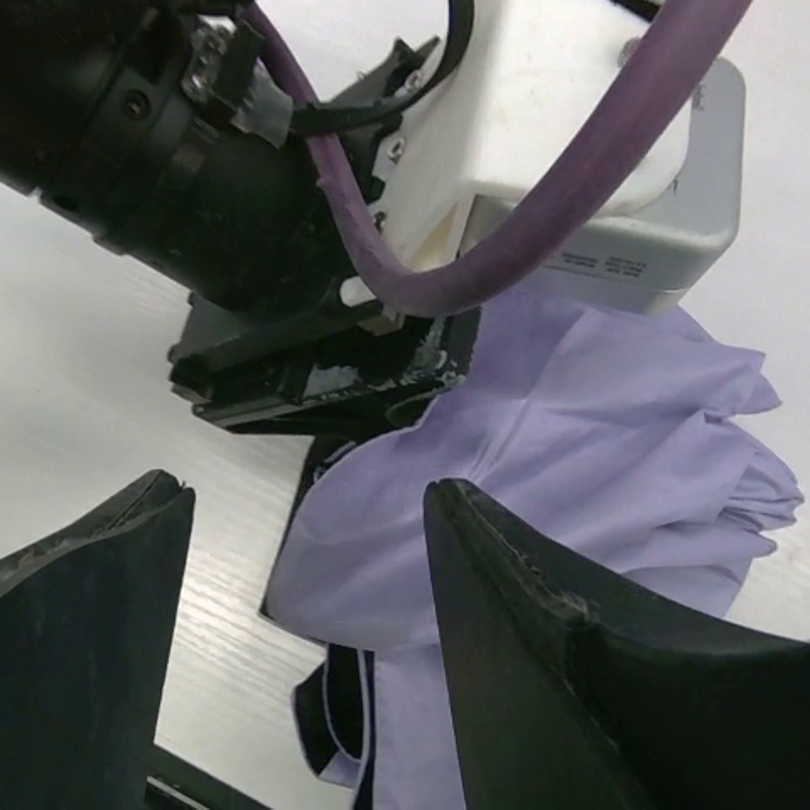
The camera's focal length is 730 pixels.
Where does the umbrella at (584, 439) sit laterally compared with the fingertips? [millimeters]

72 millimeters to the right

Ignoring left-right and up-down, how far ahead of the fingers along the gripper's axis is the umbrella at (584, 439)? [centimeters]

about 3.2 centimeters

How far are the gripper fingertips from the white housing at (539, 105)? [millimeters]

about 83 millimeters

